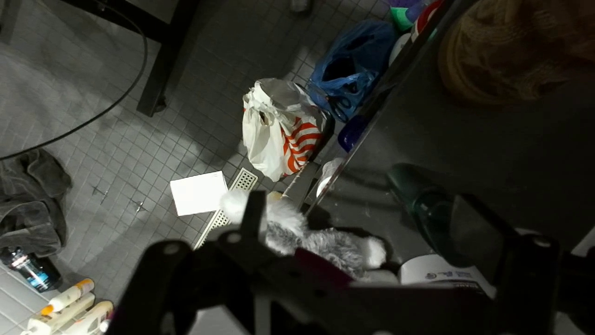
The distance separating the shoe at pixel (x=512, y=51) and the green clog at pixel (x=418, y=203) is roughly 10 cm.
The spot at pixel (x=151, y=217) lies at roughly 131 cm from the camera.
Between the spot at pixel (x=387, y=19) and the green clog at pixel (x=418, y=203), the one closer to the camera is the green clog at pixel (x=418, y=203).
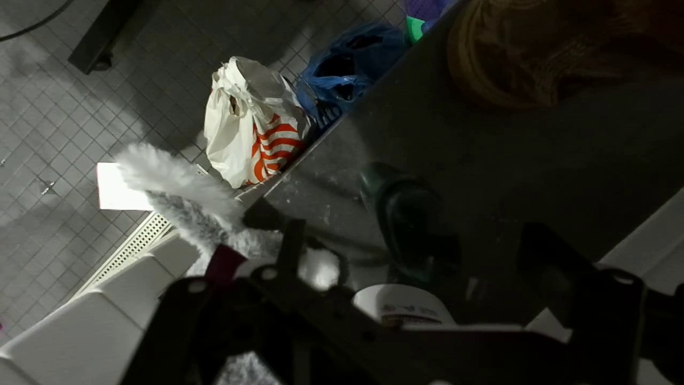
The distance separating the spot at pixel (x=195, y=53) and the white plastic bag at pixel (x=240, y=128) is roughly 29 cm.
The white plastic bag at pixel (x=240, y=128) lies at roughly 102 cm from the camera.
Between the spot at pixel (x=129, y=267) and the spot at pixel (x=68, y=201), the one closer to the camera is the spot at pixel (x=129, y=267).
